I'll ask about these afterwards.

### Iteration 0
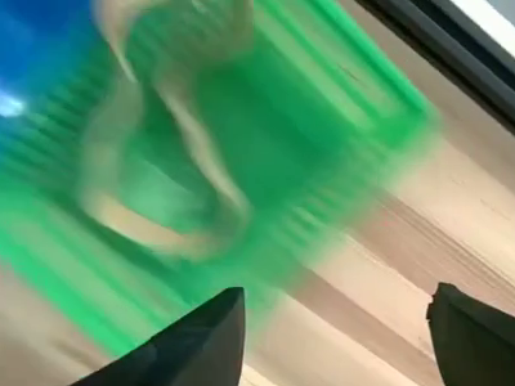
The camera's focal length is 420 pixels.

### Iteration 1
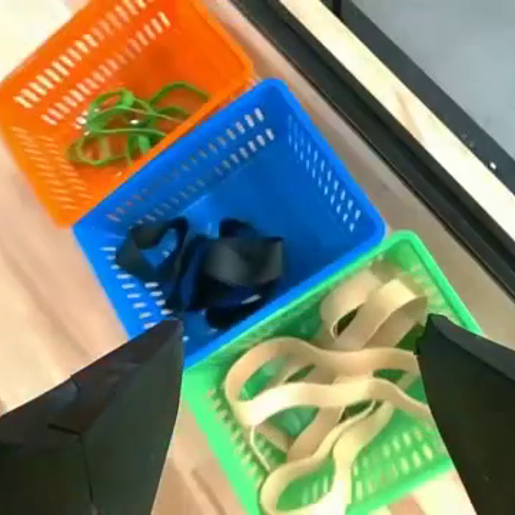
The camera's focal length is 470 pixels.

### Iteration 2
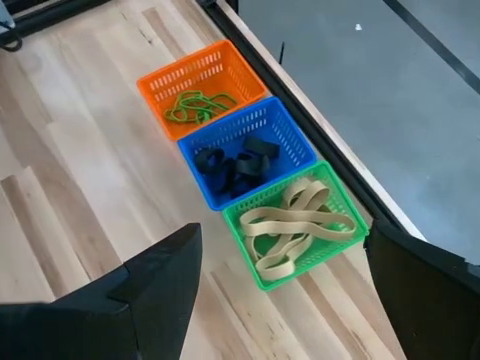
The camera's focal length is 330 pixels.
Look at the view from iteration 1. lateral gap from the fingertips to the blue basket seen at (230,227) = 3.1 centimetres to the left
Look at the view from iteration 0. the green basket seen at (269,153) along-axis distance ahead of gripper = 11.5 centimetres
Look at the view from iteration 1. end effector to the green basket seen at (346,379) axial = 12.9 centimetres
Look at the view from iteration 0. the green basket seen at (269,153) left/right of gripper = left
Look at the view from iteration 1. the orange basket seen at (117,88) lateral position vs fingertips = 11.8 centimetres to the left
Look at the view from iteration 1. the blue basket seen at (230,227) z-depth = 30.5 centimetres
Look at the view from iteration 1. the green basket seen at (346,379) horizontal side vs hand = right
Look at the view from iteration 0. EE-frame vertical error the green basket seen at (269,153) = 2.0 centimetres up
